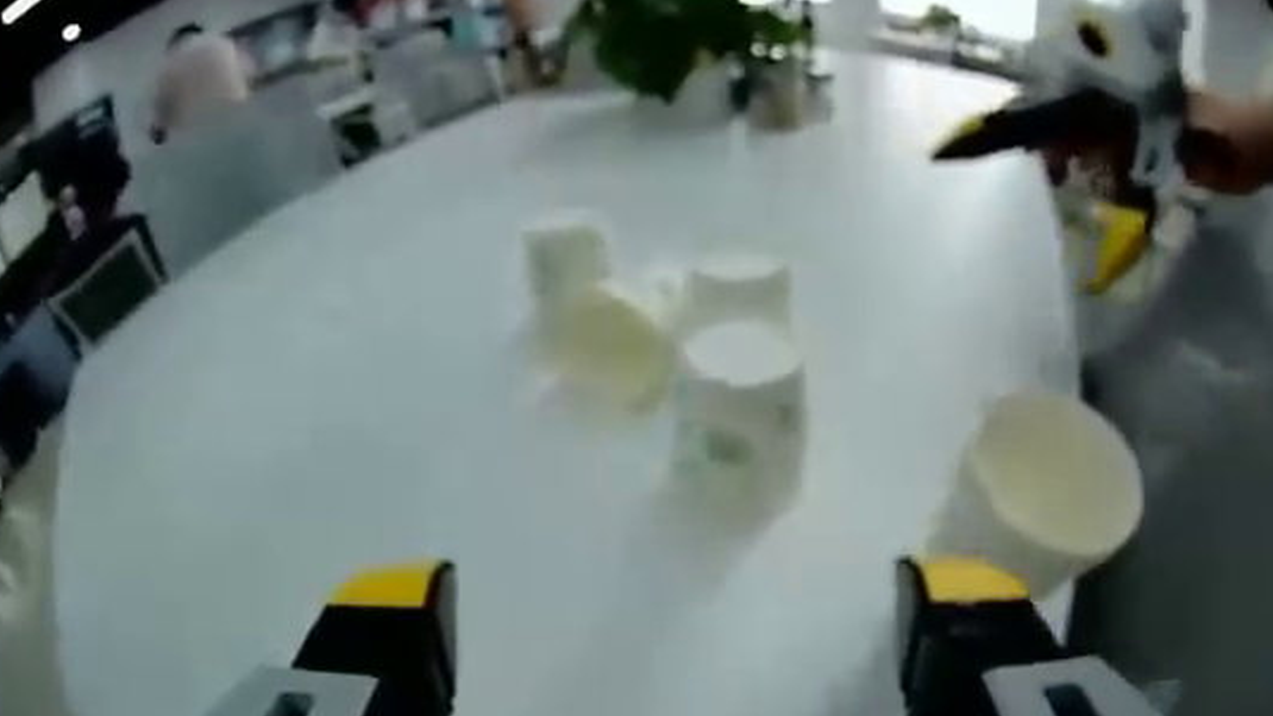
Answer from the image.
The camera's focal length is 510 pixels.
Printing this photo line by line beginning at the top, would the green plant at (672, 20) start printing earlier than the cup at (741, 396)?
yes
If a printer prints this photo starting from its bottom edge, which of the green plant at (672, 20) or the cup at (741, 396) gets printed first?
the cup
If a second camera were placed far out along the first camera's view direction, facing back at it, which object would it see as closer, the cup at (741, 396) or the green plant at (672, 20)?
the green plant
